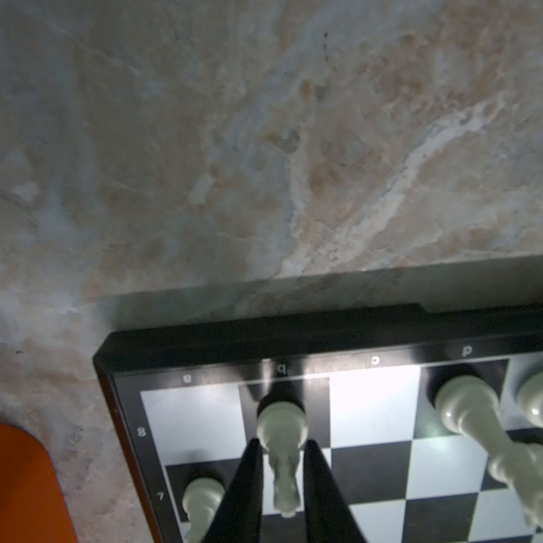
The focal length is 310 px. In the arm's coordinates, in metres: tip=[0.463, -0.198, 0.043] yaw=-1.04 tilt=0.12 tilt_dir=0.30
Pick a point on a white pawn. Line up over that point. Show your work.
White pawn: pixel (283, 426)
Where the gripper would land: (278, 456)
Offset right in the image ~ 0.002 m
Offset up in the image ~ 0.002 m
Image right, in the arm's axes = (cos(yaw), sin(yaw)) = (cos(-1.04), sin(-1.04)) = (0.506, -0.862)
Image up, in the arm's axes = (-sin(yaw), cos(yaw)) = (0.862, 0.506)
Move = offset right * image right + offset up * image up = 0.002 * (0.506, -0.862) + 0.002 * (0.862, 0.506) = (0.003, -0.001) m
Goal = tip + move = (0.463, -0.198) + (0.003, -0.001) = (0.466, -0.199) m
Length of the move = sqrt(0.003**2 + (-0.001)**2) = 0.003 m
Already lined up (within 0.02 m)? 0.003 < 0.02, so yes
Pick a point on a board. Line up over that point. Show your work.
Board: pixel (418, 487)
Where the gripper would land: (278, 456)
Offset right in the image ~ 0.059 m
Offset up in the image ~ -0.039 m
Image right, in the arm's axes = (cos(yaw), sin(yaw)) = (cos(-1.04), sin(-1.04)) = (0.506, -0.862)
Image up, in the arm's axes = (-sin(yaw), cos(yaw)) = (0.862, 0.506)
Move = offset right * image right + offset up * image up = 0.059 * (0.506, -0.862) + (-0.039) * (0.862, 0.506) = (-0.004, -0.071) m
Goal = tip + move = (0.463, -0.198) + (-0.004, -0.071) = (0.459, -0.269) m
Length of the move = sqrt((-0.004)**2 + (-0.071)**2) = 0.071 m
Already lined up (within 0.02 m)? 0.071 >= 0.02, so no
